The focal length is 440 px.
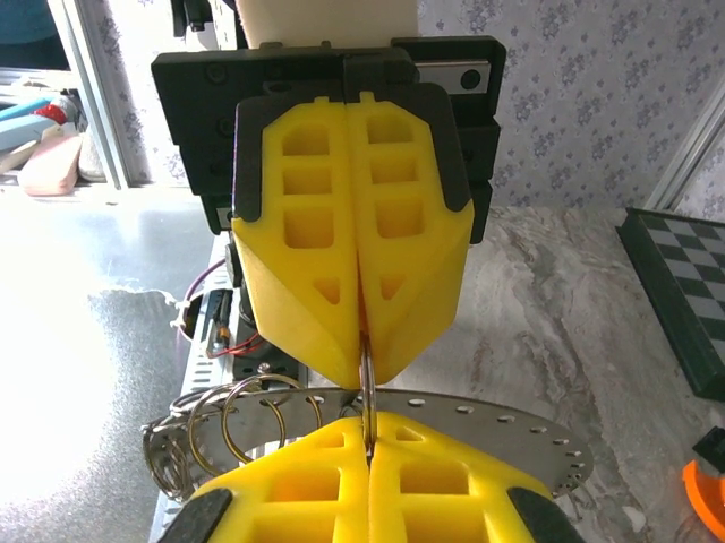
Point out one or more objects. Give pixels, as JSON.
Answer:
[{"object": "silvery fringed metal keyring", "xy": [487, 416]}]

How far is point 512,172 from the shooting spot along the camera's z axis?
819mm

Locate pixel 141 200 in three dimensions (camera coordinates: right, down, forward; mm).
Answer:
(-356, -114, 702)

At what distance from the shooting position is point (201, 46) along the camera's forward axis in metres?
0.425

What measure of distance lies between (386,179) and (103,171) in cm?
76.2

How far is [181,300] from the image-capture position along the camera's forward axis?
21.61 inches

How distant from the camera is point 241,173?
0.314 feet

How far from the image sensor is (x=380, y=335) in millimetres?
81

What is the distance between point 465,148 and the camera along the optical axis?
0.470ft

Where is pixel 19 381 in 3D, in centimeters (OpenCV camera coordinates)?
(-34.9, 11.1, 44.4)

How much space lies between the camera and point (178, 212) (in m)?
0.688

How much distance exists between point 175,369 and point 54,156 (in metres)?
0.489

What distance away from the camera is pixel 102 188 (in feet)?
2.339

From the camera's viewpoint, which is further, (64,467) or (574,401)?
(574,401)

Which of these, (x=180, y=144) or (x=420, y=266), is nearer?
(x=420, y=266)

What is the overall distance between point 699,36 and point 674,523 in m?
0.715

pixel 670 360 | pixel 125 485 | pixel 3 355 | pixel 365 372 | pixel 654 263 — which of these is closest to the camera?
pixel 365 372

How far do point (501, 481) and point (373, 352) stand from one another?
30 millimetres
